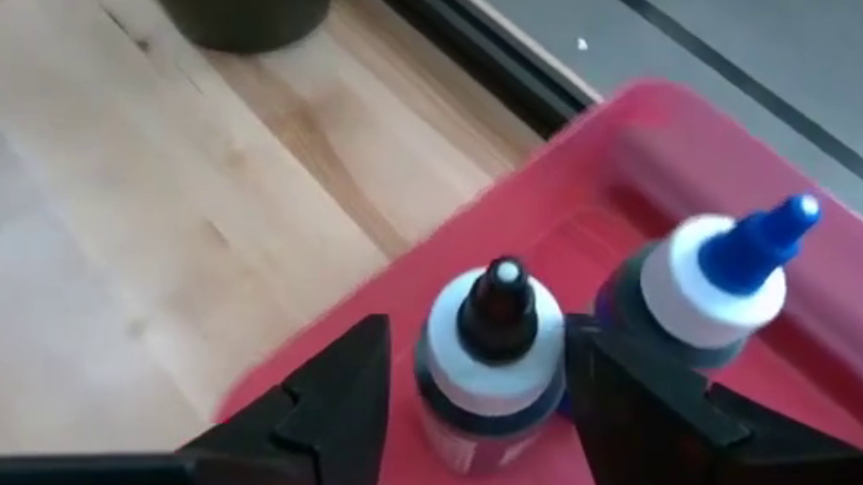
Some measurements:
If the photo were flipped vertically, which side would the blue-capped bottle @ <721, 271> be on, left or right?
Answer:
Right
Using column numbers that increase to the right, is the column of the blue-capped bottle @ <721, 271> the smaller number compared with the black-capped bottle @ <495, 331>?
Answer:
No
